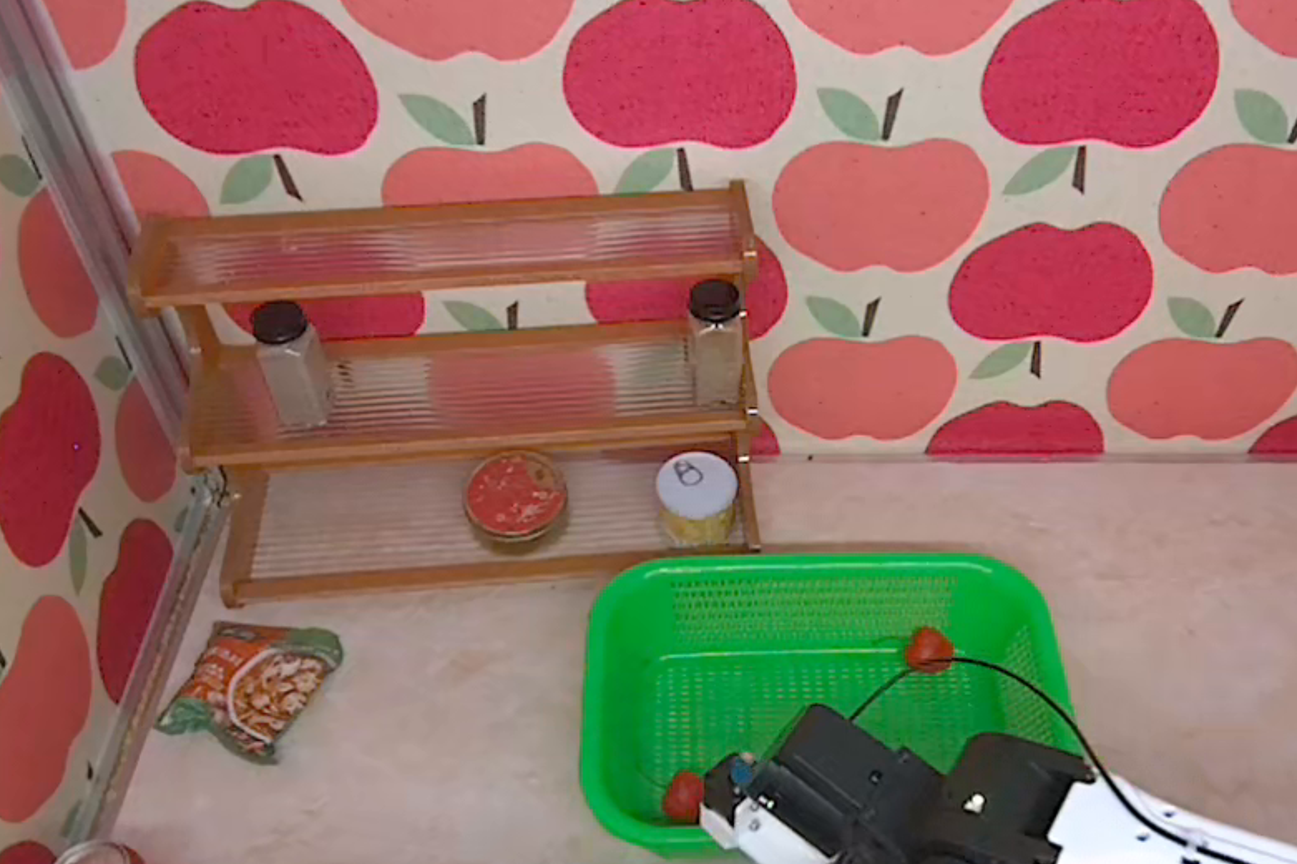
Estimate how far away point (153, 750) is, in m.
1.020
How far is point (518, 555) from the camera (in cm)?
114.8
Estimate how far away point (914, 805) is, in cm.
60.6
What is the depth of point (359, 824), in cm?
98.5
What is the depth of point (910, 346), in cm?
117.1
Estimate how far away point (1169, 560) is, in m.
1.155
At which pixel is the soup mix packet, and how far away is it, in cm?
(253, 687), 104.0 cm
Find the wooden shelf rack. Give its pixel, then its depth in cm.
(386, 396), 116.8 cm
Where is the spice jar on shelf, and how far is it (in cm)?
(716, 324), 100.2 cm
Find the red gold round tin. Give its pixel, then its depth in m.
(515, 500), 1.138 m
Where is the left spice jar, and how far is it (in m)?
(284, 334), 0.986 m
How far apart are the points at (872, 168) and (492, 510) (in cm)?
45.7
